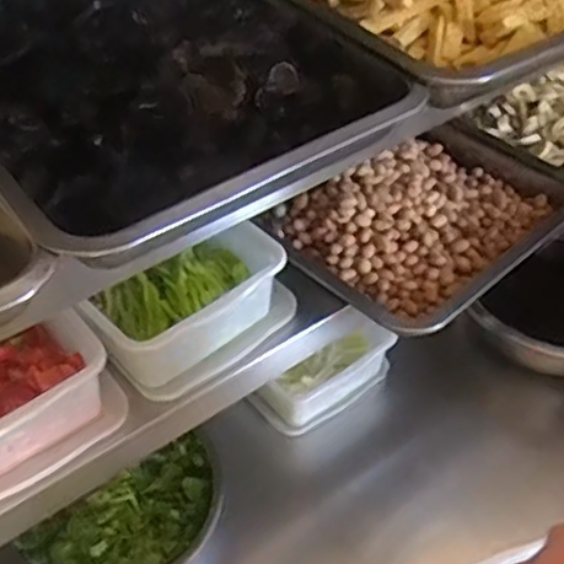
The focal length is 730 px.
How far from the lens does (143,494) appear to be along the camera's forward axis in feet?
2.402

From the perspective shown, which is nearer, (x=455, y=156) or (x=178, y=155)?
(x=178, y=155)

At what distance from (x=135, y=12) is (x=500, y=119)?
49.5 centimetres

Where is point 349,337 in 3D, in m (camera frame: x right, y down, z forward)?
(0.083, 0.069, 0.907)

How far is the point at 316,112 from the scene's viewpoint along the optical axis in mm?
525

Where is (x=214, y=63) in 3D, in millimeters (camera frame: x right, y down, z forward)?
(-46, -147, 492)

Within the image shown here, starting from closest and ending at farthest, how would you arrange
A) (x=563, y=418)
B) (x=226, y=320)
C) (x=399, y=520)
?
1. (x=226, y=320)
2. (x=399, y=520)
3. (x=563, y=418)

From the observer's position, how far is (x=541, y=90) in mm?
894

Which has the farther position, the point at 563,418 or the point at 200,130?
the point at 563,418

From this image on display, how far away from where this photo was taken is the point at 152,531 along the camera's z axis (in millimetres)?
704

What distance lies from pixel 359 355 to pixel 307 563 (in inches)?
10.19

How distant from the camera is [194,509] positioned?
2.386 feet

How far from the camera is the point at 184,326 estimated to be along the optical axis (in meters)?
0.610

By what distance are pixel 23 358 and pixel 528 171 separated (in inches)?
21.82

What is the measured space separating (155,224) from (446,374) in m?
0.646

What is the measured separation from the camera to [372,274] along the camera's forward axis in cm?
69.2

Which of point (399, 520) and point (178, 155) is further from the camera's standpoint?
point (399, 520)

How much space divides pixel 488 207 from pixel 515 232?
4.7 centimetres

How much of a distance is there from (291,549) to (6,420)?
0.353 metres

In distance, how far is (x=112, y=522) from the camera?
70.0 cm

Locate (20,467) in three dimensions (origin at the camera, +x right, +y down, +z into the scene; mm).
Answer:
(-211, 149, 571)

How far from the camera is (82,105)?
454 millimetres

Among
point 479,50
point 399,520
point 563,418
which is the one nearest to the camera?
point 479,50
